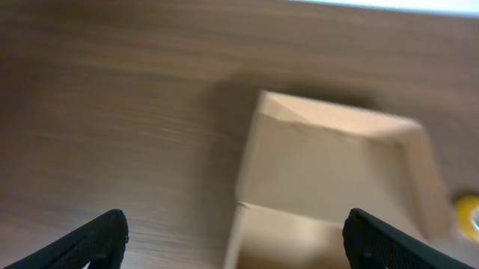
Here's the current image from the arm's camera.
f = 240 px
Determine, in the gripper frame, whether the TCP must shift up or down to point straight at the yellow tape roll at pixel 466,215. Down
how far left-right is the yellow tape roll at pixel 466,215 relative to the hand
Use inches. Right by 11.7 in
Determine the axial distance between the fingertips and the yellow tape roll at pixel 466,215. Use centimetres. 16.8 cm
